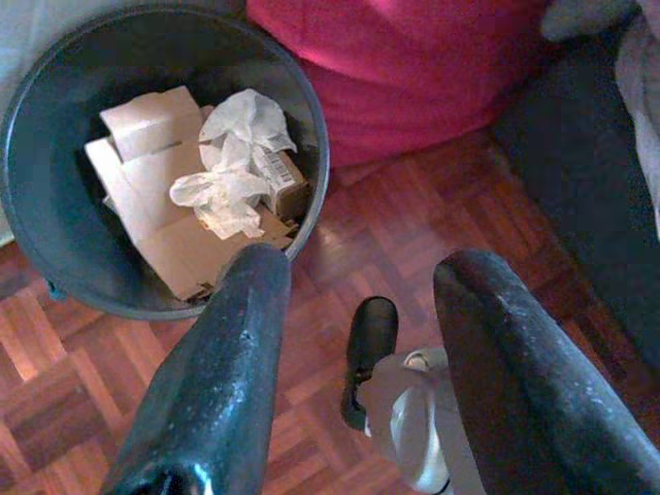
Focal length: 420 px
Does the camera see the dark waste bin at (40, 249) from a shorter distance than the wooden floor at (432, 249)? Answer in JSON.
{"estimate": true}
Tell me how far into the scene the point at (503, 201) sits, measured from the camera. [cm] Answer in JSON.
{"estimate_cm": 67}
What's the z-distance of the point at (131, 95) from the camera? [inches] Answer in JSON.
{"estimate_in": 18}
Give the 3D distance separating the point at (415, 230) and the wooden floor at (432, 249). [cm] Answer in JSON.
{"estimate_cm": 4}
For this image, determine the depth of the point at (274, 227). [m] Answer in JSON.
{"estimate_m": 0.50}
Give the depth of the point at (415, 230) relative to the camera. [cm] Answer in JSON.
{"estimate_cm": 67}
